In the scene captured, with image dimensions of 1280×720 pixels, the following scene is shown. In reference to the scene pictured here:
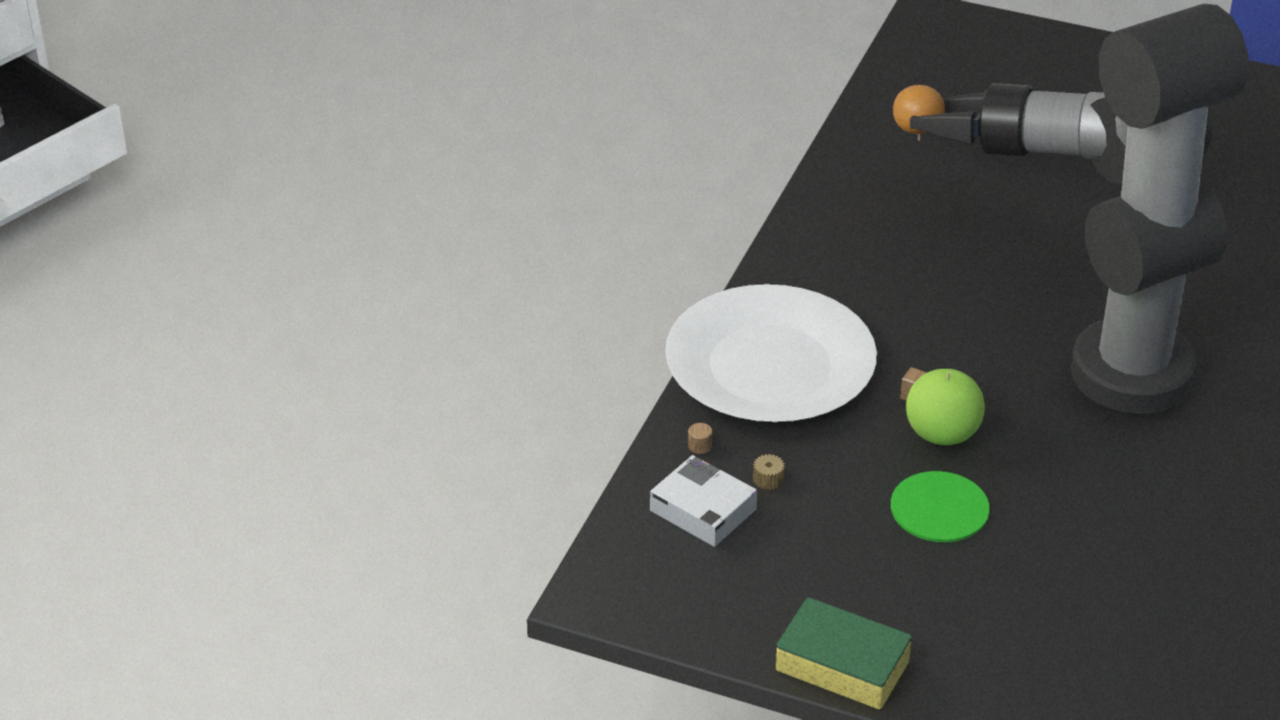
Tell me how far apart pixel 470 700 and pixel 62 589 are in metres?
0.595

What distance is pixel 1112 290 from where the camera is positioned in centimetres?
256.3

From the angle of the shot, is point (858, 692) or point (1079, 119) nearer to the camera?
point (858, 692)

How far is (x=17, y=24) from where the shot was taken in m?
3.820

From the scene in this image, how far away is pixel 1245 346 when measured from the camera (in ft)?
8.936

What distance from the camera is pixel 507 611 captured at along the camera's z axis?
3.245 metres

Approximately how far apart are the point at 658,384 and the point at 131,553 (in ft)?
2.637

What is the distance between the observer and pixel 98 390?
3586 millimetres

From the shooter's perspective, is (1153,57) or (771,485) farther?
(771,485)

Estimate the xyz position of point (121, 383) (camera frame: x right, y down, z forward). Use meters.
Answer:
(-0.767, 0.035, 3.598)

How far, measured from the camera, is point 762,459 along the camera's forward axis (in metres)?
2.553

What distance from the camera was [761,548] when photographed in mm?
2483

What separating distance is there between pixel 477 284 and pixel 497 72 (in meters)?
0.586

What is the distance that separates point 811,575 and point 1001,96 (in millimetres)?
710

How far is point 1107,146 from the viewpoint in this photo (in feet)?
9.235

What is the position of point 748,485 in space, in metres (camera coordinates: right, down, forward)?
(0.112, 0.130, 2.511)

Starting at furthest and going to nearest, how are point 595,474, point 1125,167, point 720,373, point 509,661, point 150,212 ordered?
point 150,212, point 595,474, point 509,661, point 720,373, point 1125,167
